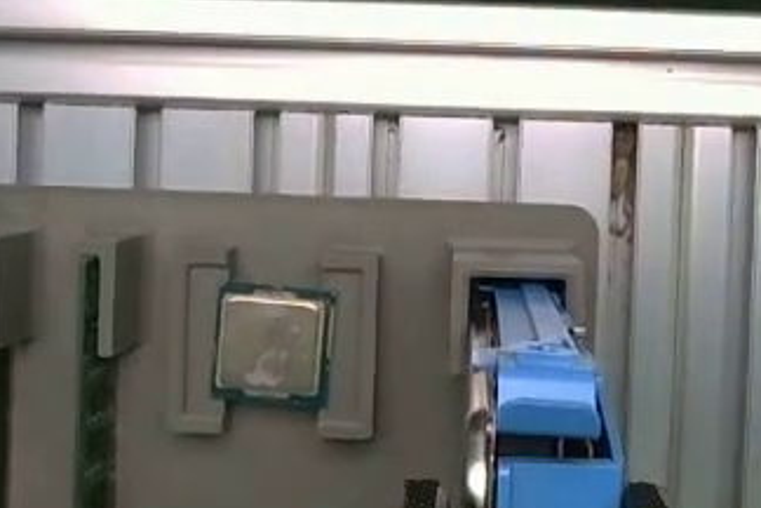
Operator: From this photo, how wide is the processor chip? Not visible? Then just say 'absent'.
Robot: about 3.7 centimeters
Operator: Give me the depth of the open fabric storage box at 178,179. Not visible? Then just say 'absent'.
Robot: absent
Operator: Give a pixel on the grey holder tray, and its distance along the optical axis in centimetres. Not visible? Then just say 'absent'.
Robot: 398,231, 30.4 centimeters
